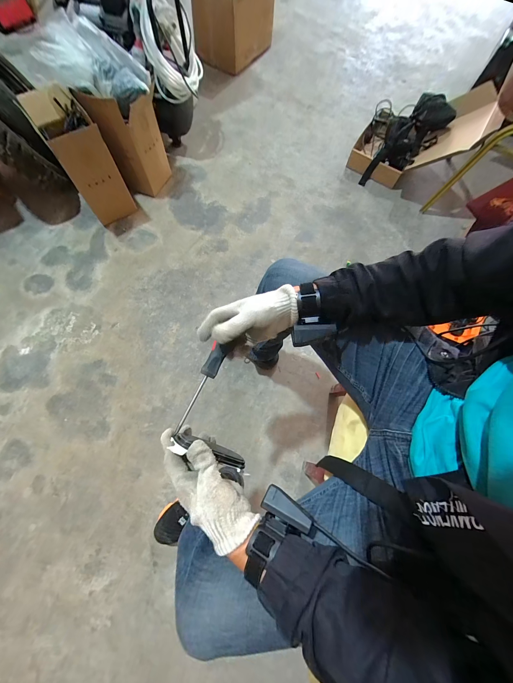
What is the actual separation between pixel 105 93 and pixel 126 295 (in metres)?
0.717

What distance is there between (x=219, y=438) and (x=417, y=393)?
0.642m

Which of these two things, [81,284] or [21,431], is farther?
[81,284]

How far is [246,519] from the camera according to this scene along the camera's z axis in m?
0.327

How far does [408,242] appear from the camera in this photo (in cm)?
112.3

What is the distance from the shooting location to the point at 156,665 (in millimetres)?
658

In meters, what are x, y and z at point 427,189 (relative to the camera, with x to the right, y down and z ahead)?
(0.807, -0.722, 1.186)

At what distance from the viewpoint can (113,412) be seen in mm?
853

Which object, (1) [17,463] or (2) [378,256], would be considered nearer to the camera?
(1) [17,463]

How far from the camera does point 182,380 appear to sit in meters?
0.895

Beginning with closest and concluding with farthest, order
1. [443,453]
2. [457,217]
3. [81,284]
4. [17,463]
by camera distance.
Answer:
[443,453], [17,463], [81,284], [457,217]

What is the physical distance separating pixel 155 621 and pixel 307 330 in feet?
2.983

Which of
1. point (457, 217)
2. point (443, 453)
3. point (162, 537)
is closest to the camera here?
point (443, 453)

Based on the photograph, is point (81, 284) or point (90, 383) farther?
point (81, 284)

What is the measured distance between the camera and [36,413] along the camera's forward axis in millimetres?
845

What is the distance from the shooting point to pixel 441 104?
0.965 metres

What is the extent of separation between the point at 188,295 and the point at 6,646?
111.0 centimetres

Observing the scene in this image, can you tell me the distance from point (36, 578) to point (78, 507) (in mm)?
190

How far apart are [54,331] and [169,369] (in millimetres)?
475

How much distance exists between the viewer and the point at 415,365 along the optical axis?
0.387 m

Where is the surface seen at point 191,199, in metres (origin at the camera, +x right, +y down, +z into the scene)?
(-0.318, -0.689, 1.216)

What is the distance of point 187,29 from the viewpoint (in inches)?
45.93

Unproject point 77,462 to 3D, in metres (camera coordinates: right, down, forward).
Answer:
(-0.570, 0.388, 0.799)
